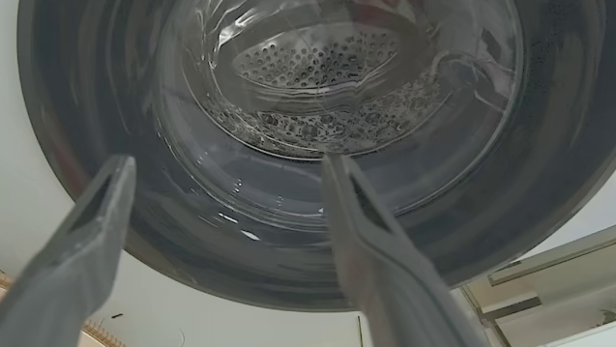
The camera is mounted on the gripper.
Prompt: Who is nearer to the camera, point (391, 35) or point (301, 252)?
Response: Point (391, 35).

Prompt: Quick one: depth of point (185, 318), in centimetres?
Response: 53.5 cm.

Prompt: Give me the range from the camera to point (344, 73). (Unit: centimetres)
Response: 41.5 cm.

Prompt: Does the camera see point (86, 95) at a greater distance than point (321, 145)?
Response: No.

